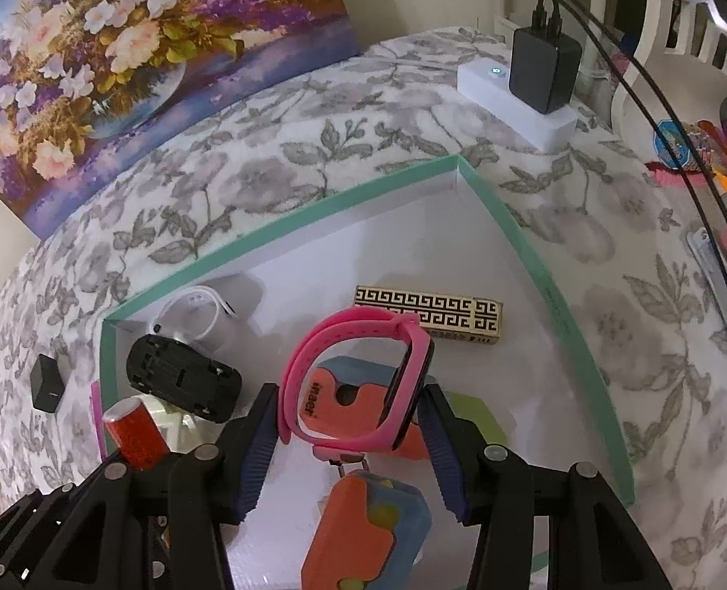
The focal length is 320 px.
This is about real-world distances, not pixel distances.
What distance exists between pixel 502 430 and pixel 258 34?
0.434 meters

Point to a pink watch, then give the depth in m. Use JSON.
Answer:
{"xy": [356, 382], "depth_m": 0.153}

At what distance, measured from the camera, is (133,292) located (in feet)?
0.769

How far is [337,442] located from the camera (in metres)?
0.102

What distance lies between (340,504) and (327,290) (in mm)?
125

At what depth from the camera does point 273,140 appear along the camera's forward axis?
274 millimetres

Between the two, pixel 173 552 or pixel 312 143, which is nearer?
pixel 173 552

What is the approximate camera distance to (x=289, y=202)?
23.6 centimetres

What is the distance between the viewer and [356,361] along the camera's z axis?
0.163 metres

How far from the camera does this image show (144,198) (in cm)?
29.0

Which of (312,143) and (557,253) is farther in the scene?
(312,143)

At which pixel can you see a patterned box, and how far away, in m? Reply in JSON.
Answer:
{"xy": [430, 314], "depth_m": 0.165}

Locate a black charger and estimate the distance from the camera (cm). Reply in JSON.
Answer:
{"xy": [540, 72], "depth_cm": 16.8}

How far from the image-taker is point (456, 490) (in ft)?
0.231

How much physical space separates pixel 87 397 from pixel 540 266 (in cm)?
36.7

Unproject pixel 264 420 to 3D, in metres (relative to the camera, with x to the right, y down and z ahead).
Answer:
(-0.031, 0.040, 0.095)

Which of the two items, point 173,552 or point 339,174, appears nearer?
point 173,552

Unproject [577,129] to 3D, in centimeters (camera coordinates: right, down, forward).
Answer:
(20.2, -15.5, 22.4)

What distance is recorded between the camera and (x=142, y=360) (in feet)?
0.514

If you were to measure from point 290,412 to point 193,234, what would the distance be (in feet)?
0.662
